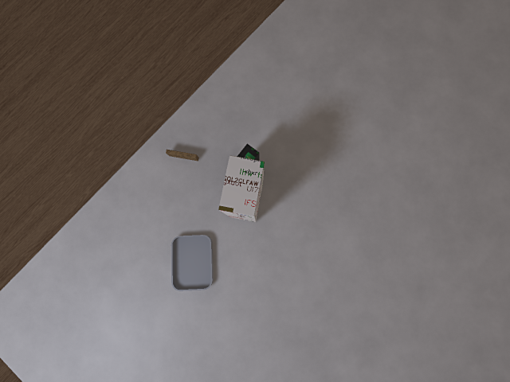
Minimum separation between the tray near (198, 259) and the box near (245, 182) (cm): 5.5
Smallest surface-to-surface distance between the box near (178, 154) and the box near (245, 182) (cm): 8.8
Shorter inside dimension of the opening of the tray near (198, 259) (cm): 7.0
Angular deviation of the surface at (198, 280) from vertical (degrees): 90
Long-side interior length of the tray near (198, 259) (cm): 9.5
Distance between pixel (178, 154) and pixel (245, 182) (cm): 22.9
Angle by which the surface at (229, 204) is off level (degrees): 0
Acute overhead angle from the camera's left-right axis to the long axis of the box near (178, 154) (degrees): 10
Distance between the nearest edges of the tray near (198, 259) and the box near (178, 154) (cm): 14.4
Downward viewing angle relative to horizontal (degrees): 82
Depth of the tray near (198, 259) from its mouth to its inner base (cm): 1.3
